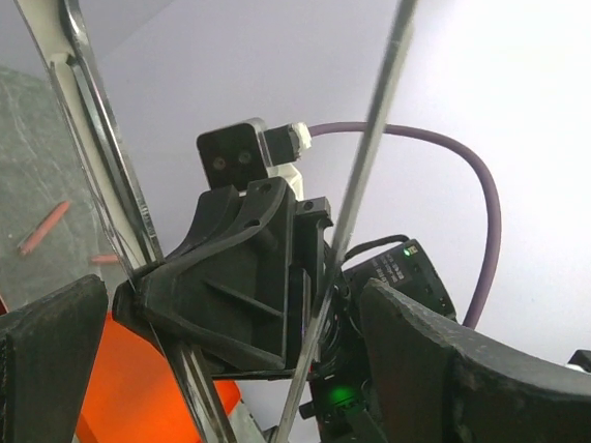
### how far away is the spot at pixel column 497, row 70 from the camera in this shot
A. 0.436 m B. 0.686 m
B

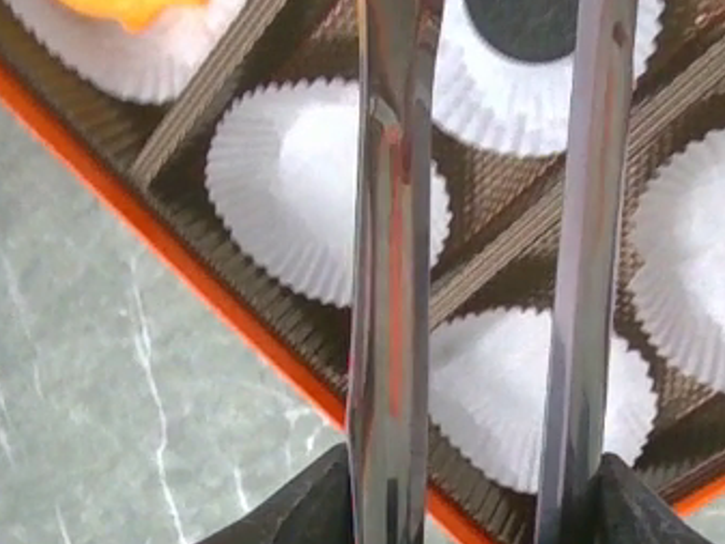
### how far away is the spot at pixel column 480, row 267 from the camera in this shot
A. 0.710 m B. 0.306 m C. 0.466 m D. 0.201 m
B

